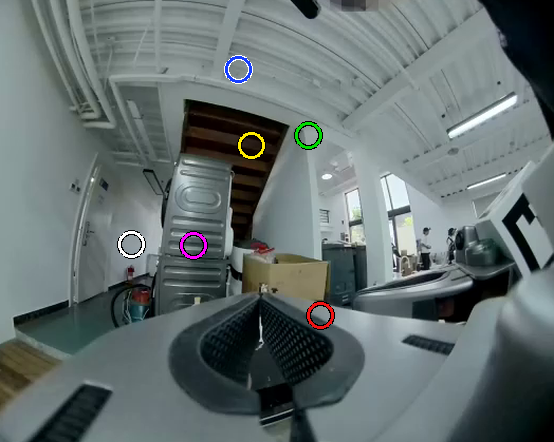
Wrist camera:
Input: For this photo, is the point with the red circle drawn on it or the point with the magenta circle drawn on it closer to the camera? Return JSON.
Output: {"value": "point with the red circle drawn on it"}
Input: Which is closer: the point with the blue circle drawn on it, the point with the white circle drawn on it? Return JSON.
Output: {"value": "point with the blue circle drawn on it"}
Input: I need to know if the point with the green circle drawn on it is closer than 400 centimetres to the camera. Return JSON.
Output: {"value": true}
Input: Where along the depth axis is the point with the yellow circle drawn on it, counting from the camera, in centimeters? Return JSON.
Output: {"value_cm": 192.7}
